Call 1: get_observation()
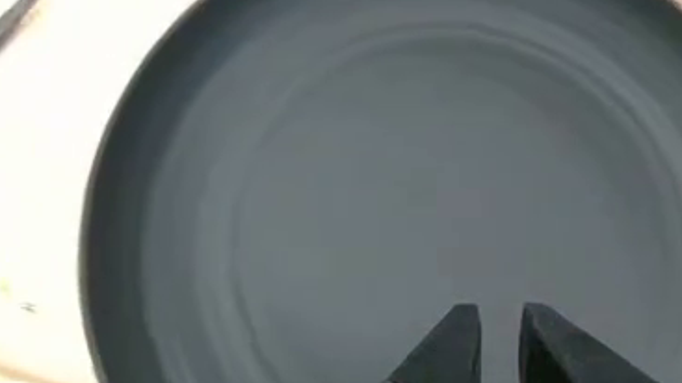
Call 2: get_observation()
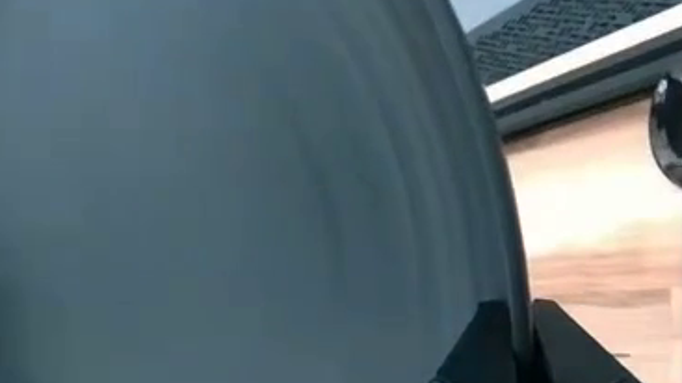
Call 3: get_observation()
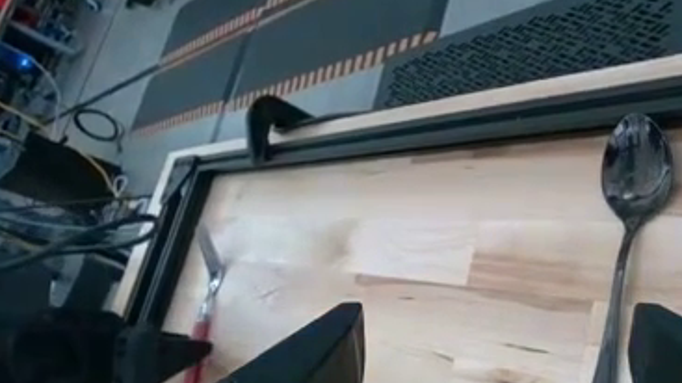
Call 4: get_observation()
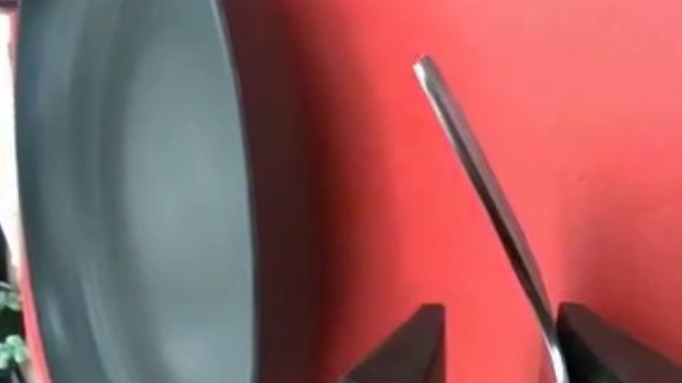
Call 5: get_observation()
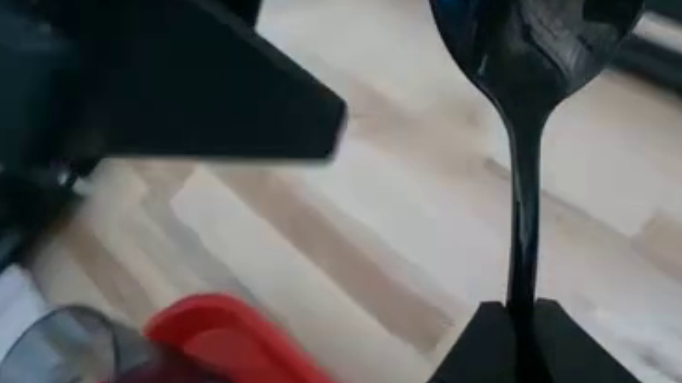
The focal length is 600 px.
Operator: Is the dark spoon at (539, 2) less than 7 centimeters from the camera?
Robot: no
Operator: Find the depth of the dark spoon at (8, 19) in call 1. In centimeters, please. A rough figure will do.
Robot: I'd estimate 28 centimeters.
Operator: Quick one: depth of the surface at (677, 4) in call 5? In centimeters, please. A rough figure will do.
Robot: Its depth is about 68 centimeters.
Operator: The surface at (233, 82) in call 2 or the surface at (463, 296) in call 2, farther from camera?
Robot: The surface at (233, 82) in call 2.
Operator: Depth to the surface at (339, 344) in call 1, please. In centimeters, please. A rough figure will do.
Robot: Depth: 23 centimeters.
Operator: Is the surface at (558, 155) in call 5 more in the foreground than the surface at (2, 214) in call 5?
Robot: yes
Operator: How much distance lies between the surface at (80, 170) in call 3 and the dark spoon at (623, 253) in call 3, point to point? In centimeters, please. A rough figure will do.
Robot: Somewhere around 378 centimeters.
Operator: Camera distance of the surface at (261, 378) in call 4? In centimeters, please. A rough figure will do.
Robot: Roughly 14 centimeters from the viewpoint.
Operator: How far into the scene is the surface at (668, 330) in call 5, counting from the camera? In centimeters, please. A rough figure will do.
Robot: It's about 30 centimeters away.
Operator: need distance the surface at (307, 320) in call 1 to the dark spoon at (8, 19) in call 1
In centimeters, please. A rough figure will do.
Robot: Best guess: 18 centimeters.
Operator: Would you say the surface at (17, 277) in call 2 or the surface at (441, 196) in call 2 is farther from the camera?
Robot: The surface at (17, 277) in call 2 is the more distant one.
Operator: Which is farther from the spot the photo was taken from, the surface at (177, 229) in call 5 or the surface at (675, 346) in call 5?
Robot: It would be the surface at (177, 229) in call 5.
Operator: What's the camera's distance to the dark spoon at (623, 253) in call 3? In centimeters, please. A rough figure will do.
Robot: Approximately 28 centimeters.
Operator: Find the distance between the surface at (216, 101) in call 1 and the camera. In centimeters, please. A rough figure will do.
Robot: Roughly 26 centimeters.
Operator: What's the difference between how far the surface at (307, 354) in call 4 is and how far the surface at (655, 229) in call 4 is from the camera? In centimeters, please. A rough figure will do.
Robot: About 6 centimeters.
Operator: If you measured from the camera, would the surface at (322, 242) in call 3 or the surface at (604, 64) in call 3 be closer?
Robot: That's the surface at (322, 242) in call 3.
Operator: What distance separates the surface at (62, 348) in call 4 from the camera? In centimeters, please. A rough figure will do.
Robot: Maybe 32 centimeters.
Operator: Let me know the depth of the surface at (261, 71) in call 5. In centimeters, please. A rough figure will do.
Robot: The surface at (261, 71) in call 5 sits about 11 centimeters away.
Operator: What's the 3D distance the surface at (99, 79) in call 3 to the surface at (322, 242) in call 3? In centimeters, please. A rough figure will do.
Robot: Approximately 546 centimeters.
